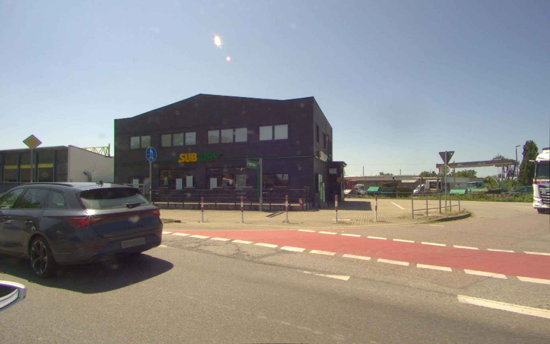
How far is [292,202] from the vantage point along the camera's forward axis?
1954cm

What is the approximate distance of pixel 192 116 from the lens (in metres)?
22.6

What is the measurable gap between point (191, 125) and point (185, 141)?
1303 millimetres

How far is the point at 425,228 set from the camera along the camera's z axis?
993cm

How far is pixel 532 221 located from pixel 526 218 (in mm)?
1664

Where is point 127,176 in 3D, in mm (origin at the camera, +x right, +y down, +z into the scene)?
(-12909, -79, 24518)

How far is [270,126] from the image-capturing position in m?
20.6

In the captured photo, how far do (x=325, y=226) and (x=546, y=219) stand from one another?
1350 centimetres

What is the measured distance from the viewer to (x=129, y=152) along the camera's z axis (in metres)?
24.6

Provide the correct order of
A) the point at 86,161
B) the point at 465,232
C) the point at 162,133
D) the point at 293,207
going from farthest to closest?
1. the point at 86,161
2. the point at 162,133
3. the point at 293,207
4. the point at 465,232

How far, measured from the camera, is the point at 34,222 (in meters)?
4.38

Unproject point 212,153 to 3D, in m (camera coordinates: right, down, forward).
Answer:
(-4.81, -1.73, 21.68)

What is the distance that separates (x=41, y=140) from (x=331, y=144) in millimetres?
22878

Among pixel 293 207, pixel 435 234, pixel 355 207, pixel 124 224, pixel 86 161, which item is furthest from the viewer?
pixel 86 161

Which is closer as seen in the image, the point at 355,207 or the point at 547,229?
the point at 547,229

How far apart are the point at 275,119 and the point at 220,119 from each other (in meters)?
4.55

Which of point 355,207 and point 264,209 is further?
point 355,207

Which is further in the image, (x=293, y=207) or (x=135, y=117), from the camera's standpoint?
(x=135, y=117)

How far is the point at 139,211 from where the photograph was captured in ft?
15.3

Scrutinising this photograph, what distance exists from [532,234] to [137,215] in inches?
454

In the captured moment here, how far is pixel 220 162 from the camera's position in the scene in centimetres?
2166

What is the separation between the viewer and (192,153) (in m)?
22.3

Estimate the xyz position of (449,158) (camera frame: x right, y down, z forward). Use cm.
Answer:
(952, -96, 1539)
